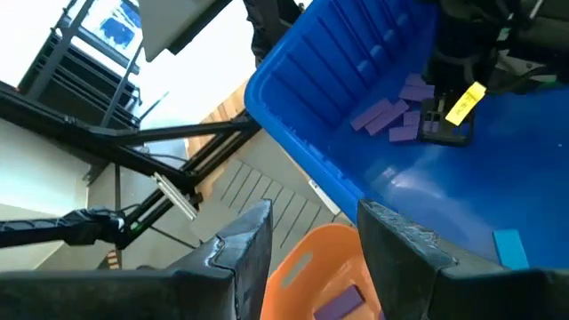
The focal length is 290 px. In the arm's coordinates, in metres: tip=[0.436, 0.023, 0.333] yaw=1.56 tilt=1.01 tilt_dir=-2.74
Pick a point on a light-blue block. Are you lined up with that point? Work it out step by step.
Light-blue block: pixel (510, 250)
Where the gripper would land if lowered straight down: (442, 291)
Offset right in the image ≈ 0.082 m
Offset up in the image ≈ 0.038 m
Image right, in the arm's axes = (cos(yaw), sin(yaw)) = (cos(1.56), sin(1.56)) = (0.011, 1.000)
Image up, in the arm's axes = (-sin(yaw), cos(yaw)) = (-1.000, 0.011)
Move = offset right × image right + offset up × image up = 0.082 × (0.011, 1.000) + 0.038 × (-1.000, 0.011) = (-0.037, 0.082) m
Target = tip + move = (0.436, 0.023) + (-0.037, 0.082) = (0.399, 0.105) m
Length of the move = √((-0.037)² + 0.082²) = 0.090 m
Lined up (within 0.02 m)? 0.090 ≥ 0.02, so no
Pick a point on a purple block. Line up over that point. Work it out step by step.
Purple block: pixel (382, 106)
Where the gripper would land if lowered straight down: (442, 291)
Offset right in the image ≈ -0.022 m
Offset up in the image ≈ 0.291 m
Image right, in the arm's axes = (cos(yaw), sin(yaw)) = (cos(1.56), sin(1.56)) = (0.011, 1.000)
Image up, in the arm's axes = (-sin(yaw), cos(yaw)) = (-1.000, 0.011)
Move = offset right × image right + offset up × image up = -0.022 × (0.011, 1.000) + 0.291 × (-1.000, 0.011) = (-0.291, -0.019) m
Target = tip + move = (0.436, 0.023) + (-0.291, -0.019) = (0.145, 0.004) m
Length of the move = √((-0.291)² + (-0.019)²) = 0.292 m
Lined up already (within 0.02 m)? 0.292 ≥ 0.02, so no
